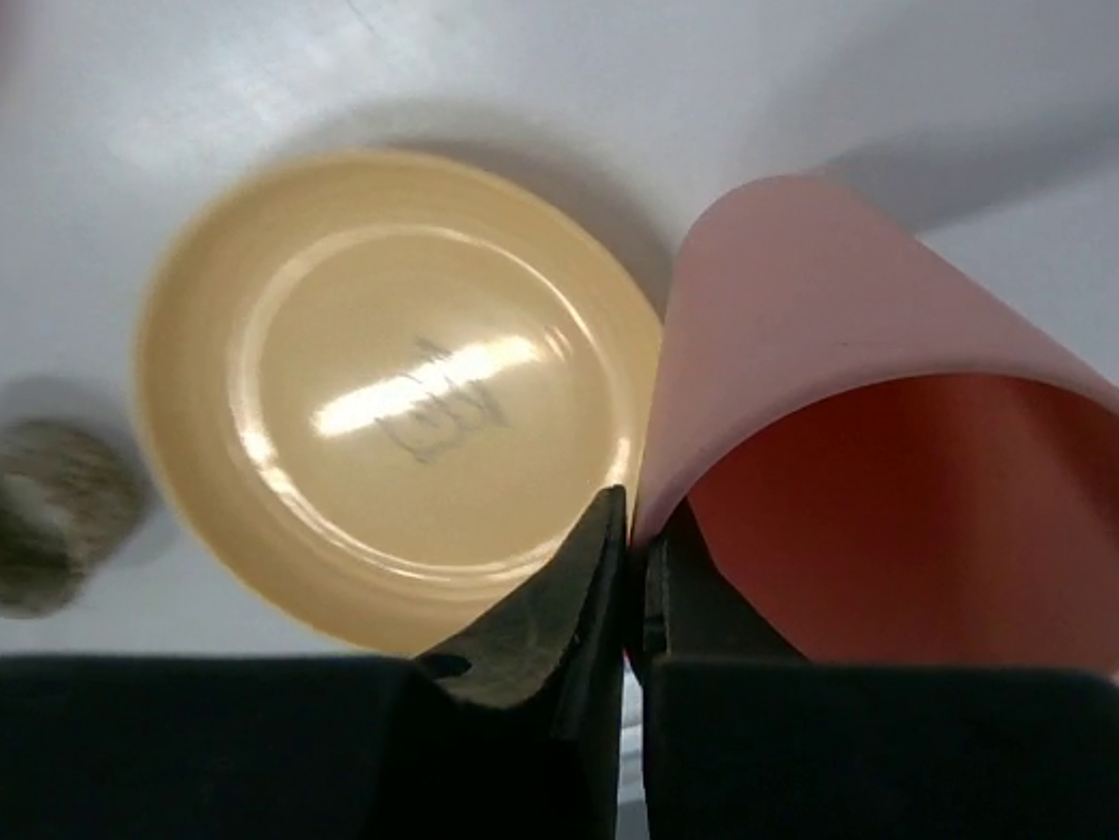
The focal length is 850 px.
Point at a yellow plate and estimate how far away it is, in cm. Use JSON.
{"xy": [395, 363], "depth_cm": 30.9}
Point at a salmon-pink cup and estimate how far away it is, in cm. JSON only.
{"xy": [916, 481], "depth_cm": 19.1}
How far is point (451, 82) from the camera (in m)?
0.271
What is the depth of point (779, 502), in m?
0.191
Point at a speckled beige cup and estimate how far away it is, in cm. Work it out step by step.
Location: (52, 491)
Opposite edges: (56, 423), (56, 609)
Apparent size = 609 − 423 = 186 px
Physical size ≈ 7.2 cm
Distance = focal length × physical size ÷ apparent size = 850 × 7.2 ÷ 186 = 32.9 cm
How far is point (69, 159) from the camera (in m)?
0.287
